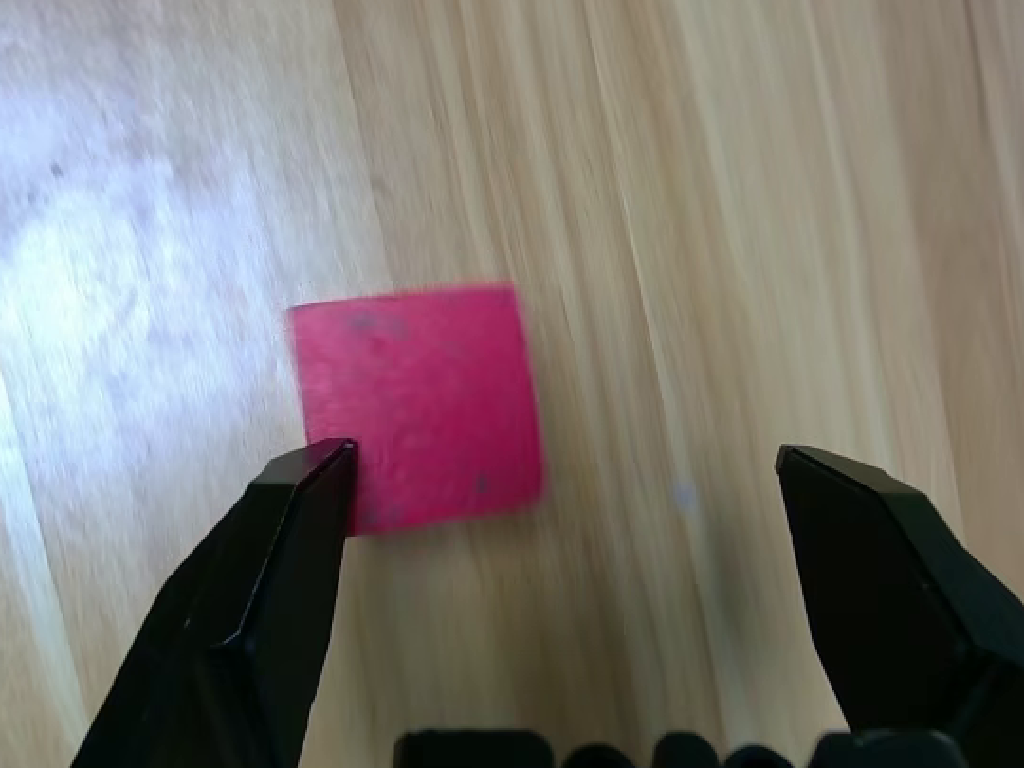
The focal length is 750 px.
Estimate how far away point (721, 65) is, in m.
0.187
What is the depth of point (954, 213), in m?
0.199
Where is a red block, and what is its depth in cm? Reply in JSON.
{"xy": [420, 376], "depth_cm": 13.2}
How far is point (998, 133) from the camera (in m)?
0.203
